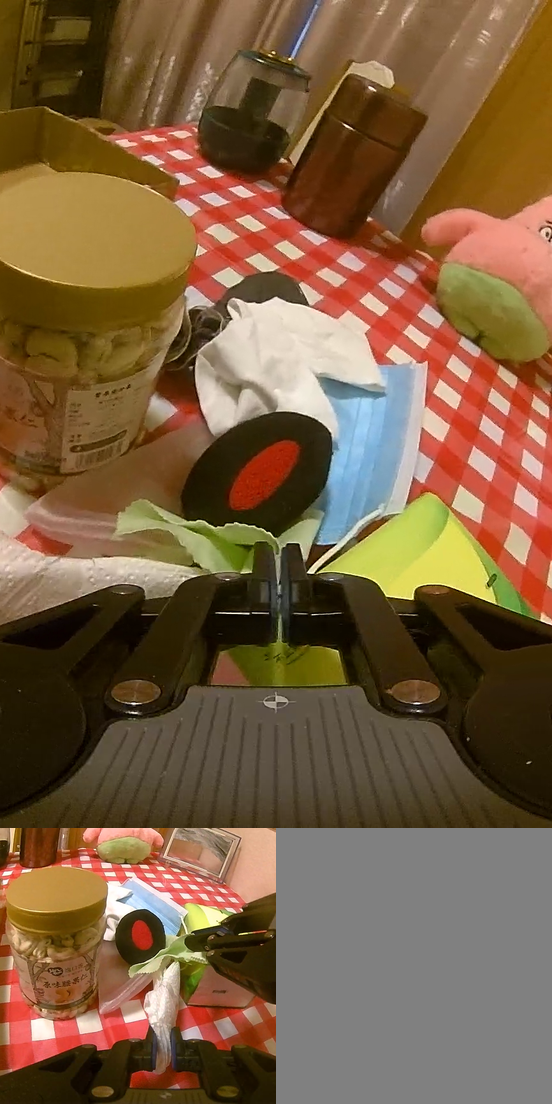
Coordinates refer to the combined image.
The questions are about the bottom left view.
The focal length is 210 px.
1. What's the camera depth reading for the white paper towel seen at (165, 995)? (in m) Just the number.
0.151
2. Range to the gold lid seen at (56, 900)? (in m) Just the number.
0.148
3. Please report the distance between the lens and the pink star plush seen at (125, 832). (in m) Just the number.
0.480
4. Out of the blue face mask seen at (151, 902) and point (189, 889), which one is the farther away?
point (189, 889)
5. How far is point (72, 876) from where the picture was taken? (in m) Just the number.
0.180
